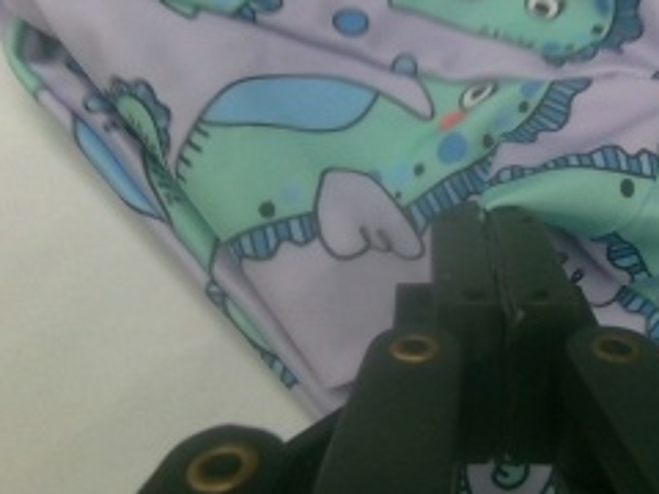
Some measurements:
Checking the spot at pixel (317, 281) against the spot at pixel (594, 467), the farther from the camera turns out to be the spot at pixel (317, 281).
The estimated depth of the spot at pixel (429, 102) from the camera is 12 centimetres.
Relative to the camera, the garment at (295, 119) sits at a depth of 11 centimetres.
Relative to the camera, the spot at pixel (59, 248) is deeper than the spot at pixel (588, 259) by 3 centimetres.
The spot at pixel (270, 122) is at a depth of 11 centimetres.
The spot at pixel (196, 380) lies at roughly 11 centimetres from the camera.
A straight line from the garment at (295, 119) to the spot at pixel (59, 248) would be 5 centimetres long.
